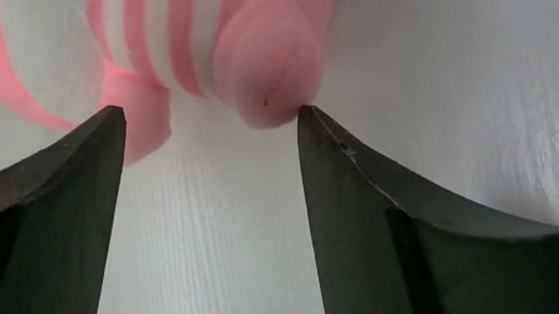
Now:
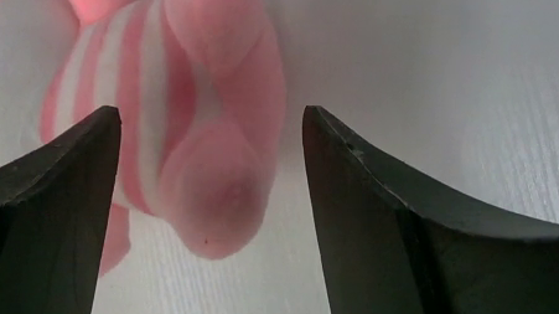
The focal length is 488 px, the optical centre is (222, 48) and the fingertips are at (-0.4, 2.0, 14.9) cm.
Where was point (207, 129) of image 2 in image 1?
out of view
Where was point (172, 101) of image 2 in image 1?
out of view
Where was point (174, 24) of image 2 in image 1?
out of view
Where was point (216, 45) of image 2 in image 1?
out of view
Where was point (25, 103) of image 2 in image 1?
out of view
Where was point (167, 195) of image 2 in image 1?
[222, 67]
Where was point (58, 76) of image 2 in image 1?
out of view
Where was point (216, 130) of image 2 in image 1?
[274, 1]
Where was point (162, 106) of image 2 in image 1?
out of view
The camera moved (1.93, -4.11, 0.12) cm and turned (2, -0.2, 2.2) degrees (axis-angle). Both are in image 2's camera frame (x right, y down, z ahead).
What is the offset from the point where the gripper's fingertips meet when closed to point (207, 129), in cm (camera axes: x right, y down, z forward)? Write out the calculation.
Same point in image 1: out of view, so can't triangulate
Estimated depth ~ 15.4 cm
Right of the camera = (x - centre x) * depth / focal length = (207 - 222) * 15.4 / 488 = -0.5 cm
Down from the camera = (y - centre y) * depth / focal length = (129 - 48) * 15.4 / 488 = 2.6 cm
Offset = (right, down, depth) - fingertips = (-0.5, 2.6, 15.4) - (-0.4, 2.0, 14.9) = (-0.1, 0.6, 0.5) cm
Between the fingers? yes
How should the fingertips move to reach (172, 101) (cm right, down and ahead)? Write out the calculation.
Same point in image 1: out of view, so can't triangulate
Estimated depth ~ 15.8 cm
Right of the camera = (x - centre x) * depth / focal length = (172 - 222) * 15.8 / 488 = -1.6 cm
Down from the camera = (y - centre y) * depth / focal length = (101 - 48) * 15.8 / 488 = 1.7 cm
Offset = (right, down, depth) - fingertips = (-1.6, 1.7, 15.8) - (-0.4, 2.0, 14.9) = (-1.2, -0.3, 0.9) cm
Between the fingers? maybe
